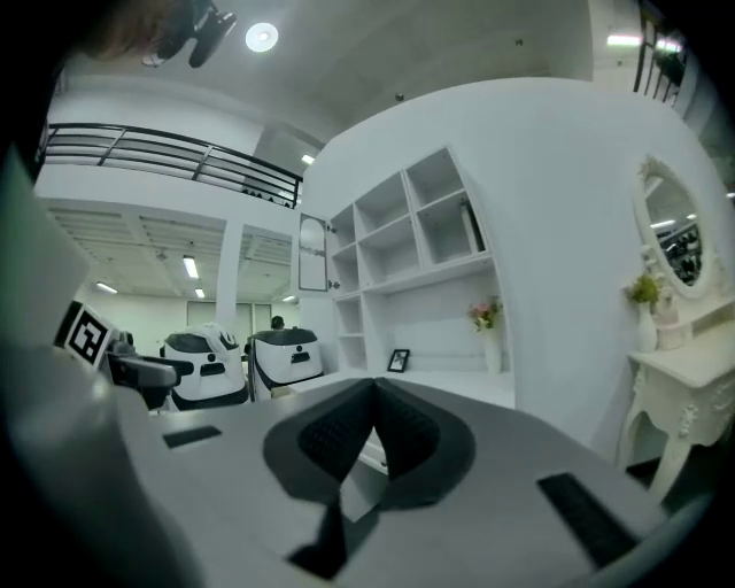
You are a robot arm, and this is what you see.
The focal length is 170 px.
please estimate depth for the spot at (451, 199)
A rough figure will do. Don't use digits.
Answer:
Seventy-one centimetres
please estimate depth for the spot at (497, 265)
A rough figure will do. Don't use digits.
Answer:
Fifty-six centimetres
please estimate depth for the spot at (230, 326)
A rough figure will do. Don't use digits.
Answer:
One hundred fifty-four centimetres
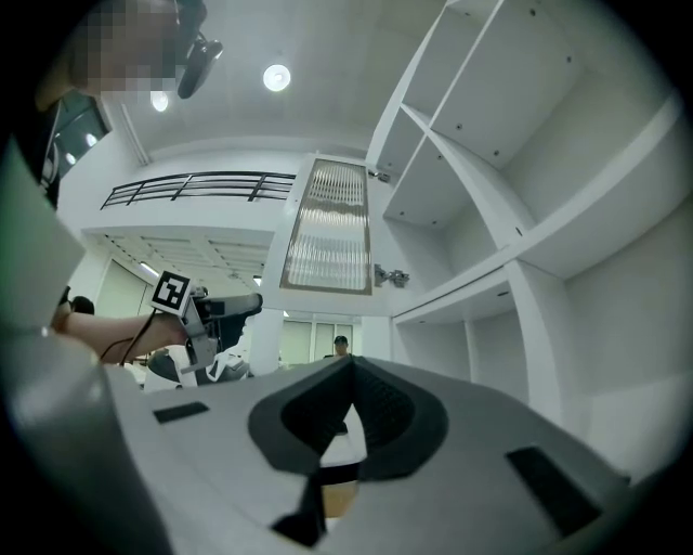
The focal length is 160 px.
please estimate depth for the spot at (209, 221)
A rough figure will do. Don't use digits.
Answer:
One hundred sixty-four centimetres
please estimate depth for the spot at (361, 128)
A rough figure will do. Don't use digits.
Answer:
Three hundred fifty-one centimetres
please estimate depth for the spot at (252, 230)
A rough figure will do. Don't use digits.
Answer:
One hundred seventy-one centimetres
